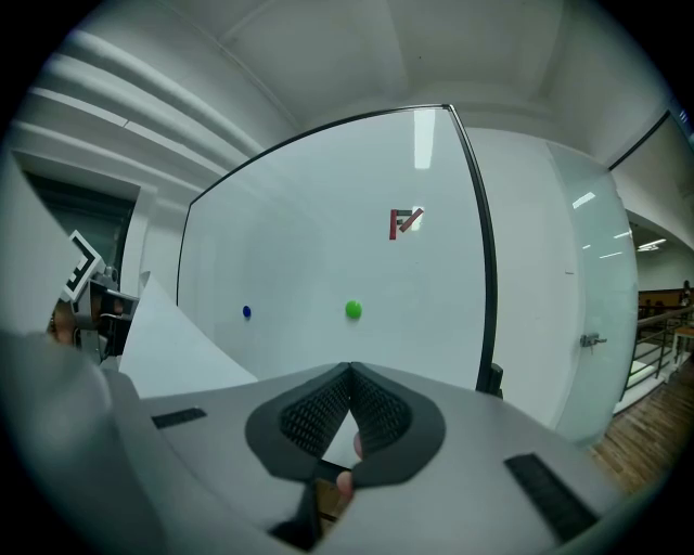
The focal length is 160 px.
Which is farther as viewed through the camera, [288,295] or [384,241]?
[288,295]

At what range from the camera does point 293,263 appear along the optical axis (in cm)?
34.3

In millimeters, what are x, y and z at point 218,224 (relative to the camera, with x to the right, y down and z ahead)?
(-474, -198, 486)

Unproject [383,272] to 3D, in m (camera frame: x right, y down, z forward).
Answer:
(0.058, -0.011, 0.276)

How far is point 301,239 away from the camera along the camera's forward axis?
341mm

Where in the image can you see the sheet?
(163, 345)

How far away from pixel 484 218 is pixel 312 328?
374 mm

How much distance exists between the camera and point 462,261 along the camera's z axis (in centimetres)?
23.2

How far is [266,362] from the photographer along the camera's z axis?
0.35 m

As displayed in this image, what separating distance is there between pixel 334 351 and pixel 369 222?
0.823ft

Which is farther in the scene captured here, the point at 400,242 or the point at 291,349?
the point at 291,349

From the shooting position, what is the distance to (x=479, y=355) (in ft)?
0.69

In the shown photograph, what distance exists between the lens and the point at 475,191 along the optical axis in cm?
22.8

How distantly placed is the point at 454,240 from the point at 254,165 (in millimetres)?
629

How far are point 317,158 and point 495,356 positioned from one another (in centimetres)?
55.5

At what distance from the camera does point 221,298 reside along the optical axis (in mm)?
439

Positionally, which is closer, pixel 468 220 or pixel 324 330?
pixel 468 220

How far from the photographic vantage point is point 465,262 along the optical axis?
0.756ft
